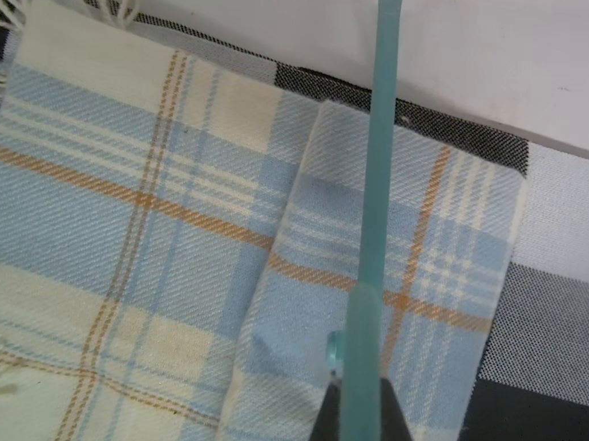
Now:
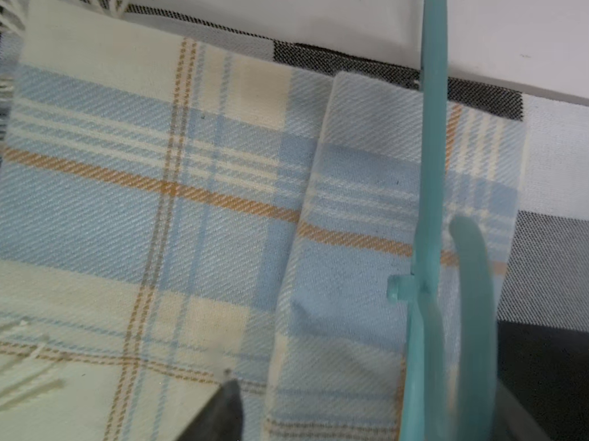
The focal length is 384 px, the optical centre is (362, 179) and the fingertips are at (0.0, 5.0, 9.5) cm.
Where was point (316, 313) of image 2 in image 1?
[278, 351]
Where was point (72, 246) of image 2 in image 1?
[42, 249]
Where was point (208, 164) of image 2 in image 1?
[185, 180]
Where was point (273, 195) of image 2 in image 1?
[248, 218]
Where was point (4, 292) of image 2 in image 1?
out of view
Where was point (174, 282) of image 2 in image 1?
[139, 298]
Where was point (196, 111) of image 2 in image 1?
[180, 125]
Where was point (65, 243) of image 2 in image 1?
[35, 245]
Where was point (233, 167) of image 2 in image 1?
[210, 185]
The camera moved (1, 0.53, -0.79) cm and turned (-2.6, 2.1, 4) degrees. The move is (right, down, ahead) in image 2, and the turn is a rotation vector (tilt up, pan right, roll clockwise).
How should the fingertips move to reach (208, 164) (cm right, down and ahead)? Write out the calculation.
Same point in image 1: (185, 180)
Lens distortion: small, but non-square pixels can throw off triangulation
Depth ~ 22.1 cm
Right of the camera = (x - centre x) * depth / focal length = (208 - 362) * 22.1 / 384 = -8.9 cm
Down from the camera = (y - centre y) * depth / focal length = (164 - 179) * 22.1 / 384 = -0.9 cm
Offset = (right, down, depth) - fingertips = (-8.9, -0.9, 22.1) - (0.0, 5.0, 9.5) = (-8.9, -5.9, 12.6) cm
Would the fingertips close on that exact spot? no
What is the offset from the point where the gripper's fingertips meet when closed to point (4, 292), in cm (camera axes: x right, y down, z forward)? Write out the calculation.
Same point in image 1: out of view, so can't triangulate
Depth ~ 21.2 cm
Right of the camera ~ -19.8 cm
Down from the camera ~ 5.9 cm
Offset = (right, down, depth) - fingertips = (-19.8, 5.9, 21.2) - (0.0, 5.0, 9.5) = (-19.8, 0.9, 11.7) cm
Would the fingertips close on that exact spot? no
